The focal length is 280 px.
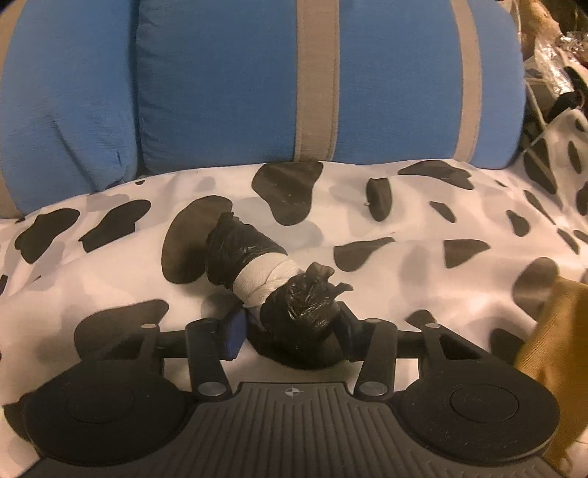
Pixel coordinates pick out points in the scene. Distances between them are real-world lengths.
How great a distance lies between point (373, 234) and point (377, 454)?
0.197 metres

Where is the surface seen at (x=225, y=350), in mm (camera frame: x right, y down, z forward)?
(-25, 40, 95)

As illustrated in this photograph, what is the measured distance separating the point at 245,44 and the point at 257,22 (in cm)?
2.6

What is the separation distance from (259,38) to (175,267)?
0.729 feet

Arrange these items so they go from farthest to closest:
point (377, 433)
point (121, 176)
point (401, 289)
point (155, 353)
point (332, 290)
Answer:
point (121, 176) → point (401, 289) → point (332, 290) → point (155, 353) → point (377, 433)

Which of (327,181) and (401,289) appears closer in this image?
(401,289)

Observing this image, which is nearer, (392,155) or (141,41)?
(141,41)

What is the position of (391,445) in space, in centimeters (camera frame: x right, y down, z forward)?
(2.1, 4.1, 4.2)

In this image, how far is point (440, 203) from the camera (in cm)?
24.5

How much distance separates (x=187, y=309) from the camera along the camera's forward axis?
6.35 inches

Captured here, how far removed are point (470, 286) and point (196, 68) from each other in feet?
1.011

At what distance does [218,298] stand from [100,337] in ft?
0.266

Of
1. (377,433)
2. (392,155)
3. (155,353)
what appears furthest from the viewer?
(392,155)

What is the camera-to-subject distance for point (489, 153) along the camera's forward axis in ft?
1.062

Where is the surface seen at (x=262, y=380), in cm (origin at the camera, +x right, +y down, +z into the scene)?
(-1.5, 7.0, 13.0)

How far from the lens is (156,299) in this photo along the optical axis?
0.162 m

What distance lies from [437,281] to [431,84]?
9.41 inches

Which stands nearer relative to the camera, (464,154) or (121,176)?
(121,176)

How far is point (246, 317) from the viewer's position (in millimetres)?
136

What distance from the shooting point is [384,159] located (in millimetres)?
297

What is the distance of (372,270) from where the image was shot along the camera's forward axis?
0.628ft

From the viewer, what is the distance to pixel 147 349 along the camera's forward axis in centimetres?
7.7

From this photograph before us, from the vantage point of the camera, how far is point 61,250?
17.6 cm
